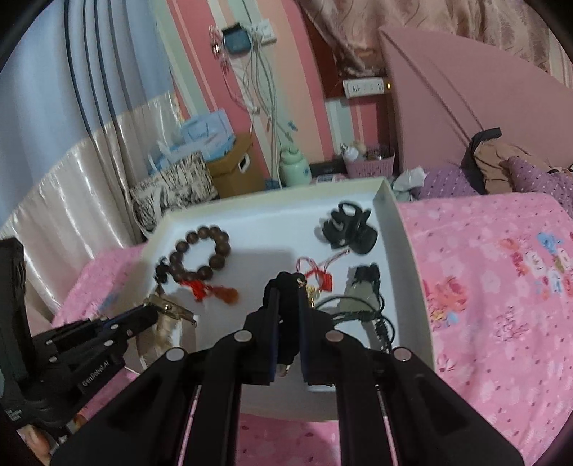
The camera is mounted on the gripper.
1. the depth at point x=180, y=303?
232 millimetres
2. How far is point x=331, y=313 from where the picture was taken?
183 millimetres
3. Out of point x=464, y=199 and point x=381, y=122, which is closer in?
Point x=464, y=199
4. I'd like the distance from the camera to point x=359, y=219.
205 millimetres
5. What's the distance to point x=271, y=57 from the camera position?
601 millimetres
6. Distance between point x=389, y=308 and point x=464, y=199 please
193 millimetres
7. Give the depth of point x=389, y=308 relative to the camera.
170 millimetres
